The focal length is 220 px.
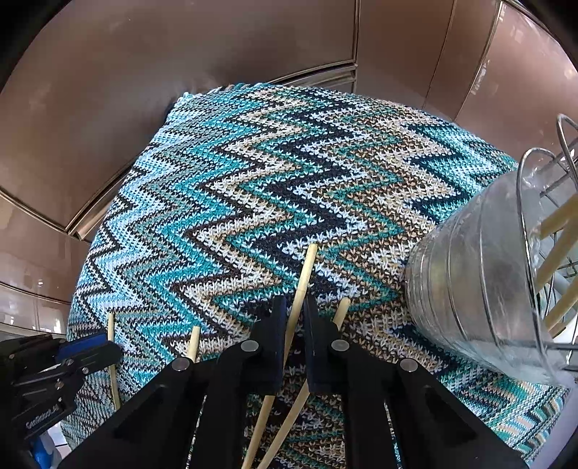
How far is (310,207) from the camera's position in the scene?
139 millimetres

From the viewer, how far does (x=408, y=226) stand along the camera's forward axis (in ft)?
0.422

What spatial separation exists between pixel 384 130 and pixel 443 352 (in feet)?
0.546

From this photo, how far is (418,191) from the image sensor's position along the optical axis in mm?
134

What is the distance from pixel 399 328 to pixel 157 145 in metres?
0.266

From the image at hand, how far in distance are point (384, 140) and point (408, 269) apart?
0.100 metres

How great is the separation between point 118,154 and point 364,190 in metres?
0.306

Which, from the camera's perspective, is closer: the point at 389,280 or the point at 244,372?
the point at 244,372

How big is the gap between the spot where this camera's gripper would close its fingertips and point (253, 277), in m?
0.031

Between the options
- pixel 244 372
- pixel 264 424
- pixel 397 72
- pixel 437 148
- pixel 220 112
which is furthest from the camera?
pixel 397 72

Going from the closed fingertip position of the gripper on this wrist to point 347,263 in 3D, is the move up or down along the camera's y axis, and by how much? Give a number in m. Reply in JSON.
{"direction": "up", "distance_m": 0.026}

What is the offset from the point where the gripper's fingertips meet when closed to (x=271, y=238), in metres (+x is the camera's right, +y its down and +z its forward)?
(-0.015, -0.041, 0.007)

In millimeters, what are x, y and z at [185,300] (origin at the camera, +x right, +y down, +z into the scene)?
(-71, 36, 131)

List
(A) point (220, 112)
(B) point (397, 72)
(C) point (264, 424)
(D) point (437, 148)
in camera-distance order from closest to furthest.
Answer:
(C) point (264, 424)
(D) point (437, 148)
(A) point (220, 112)
(B) point (397, 72)

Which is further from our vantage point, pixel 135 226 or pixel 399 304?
pixel 135 226

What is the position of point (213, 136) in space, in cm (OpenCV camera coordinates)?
(-7.2, -9.7, 17.3)

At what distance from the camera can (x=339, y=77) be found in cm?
29.1

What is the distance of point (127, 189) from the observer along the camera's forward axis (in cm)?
17.1

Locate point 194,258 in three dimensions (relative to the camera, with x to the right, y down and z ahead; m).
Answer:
(-0.067, 0.008, 0.139)

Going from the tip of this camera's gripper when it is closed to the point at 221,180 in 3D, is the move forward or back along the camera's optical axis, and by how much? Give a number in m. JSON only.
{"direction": "forward", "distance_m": 0.026}

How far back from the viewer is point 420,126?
5.80 inches

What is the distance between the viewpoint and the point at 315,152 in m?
0.152

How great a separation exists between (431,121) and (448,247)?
15.0cm

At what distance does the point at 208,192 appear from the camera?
15.3 cm

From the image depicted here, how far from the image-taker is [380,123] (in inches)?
6.04

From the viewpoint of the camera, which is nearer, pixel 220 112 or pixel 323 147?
pixel 323 147

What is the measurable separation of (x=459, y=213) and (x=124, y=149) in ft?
1.141
